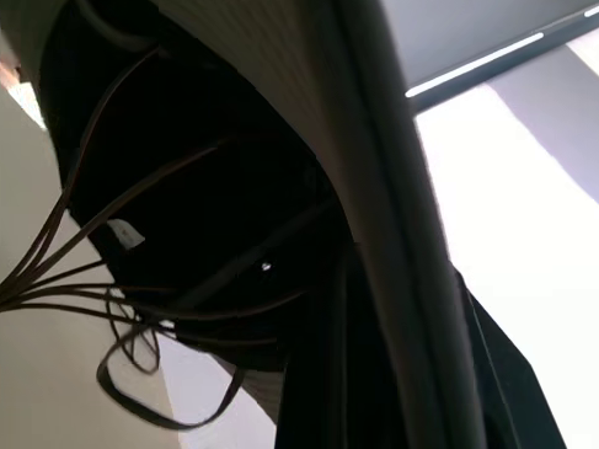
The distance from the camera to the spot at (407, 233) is 5.8 centimeters.
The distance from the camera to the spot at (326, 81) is 5.5 centimeters.
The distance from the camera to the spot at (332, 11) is 5.2 centimeters.
